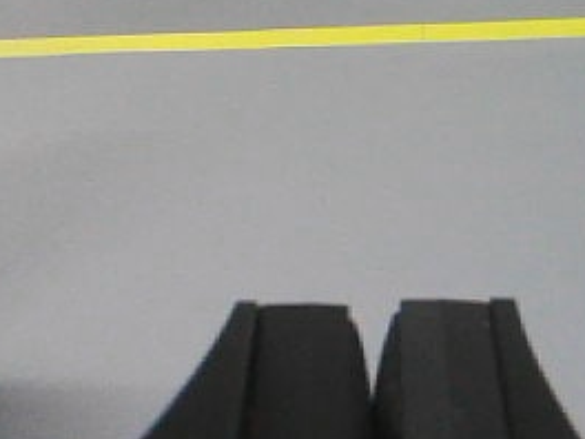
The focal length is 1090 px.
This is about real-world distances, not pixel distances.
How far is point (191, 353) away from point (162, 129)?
454 mm

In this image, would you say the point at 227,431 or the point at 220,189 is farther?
the point at 220,189

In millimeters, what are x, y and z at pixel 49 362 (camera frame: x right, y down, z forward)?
(-272, 159, 1297)

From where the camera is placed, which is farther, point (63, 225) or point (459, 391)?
point (63, 225)

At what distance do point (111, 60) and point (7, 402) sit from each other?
2.173 ft

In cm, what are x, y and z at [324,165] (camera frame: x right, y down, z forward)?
(4.3, -7.4, 148.4)

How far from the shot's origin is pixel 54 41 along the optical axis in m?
1.822

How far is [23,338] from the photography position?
1.330 metres

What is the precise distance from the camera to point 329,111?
157.4cm

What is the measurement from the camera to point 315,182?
57.43 inches

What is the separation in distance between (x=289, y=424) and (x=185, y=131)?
1485 millimetres

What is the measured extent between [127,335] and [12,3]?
0.859 meters

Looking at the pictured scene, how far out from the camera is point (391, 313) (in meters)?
1.234

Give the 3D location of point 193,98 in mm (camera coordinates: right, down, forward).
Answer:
(-147, -181, 1645)

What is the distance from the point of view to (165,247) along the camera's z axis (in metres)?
1.411

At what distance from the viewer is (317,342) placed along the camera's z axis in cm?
16.7

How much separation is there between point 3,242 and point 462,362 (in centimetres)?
139.1

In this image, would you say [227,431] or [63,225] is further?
[63,225]

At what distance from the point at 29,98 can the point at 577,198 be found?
2.773ft

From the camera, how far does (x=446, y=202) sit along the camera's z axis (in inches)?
54.98

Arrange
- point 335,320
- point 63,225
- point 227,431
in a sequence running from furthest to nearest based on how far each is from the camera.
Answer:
point 63,225 → point 335,320 → point 227,431

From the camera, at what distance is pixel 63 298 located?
53.87 inches

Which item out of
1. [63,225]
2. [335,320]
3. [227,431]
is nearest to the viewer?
[227,431]
